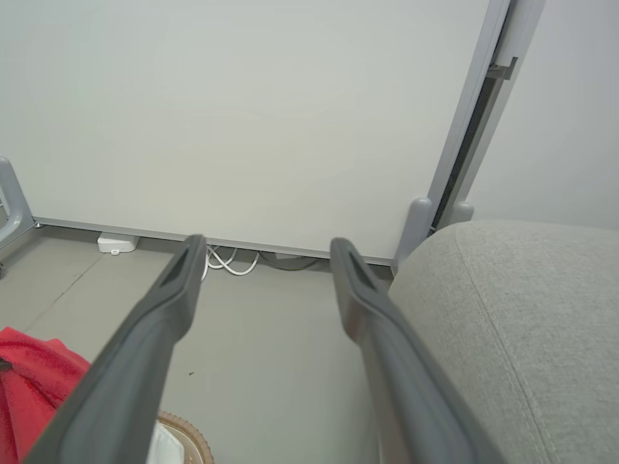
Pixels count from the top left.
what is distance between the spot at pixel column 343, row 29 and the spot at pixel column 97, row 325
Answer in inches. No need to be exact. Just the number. 28
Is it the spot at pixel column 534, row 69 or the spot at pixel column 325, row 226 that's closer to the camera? spot at pixel column 534, row 69
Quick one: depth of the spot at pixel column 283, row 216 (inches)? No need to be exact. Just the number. 27
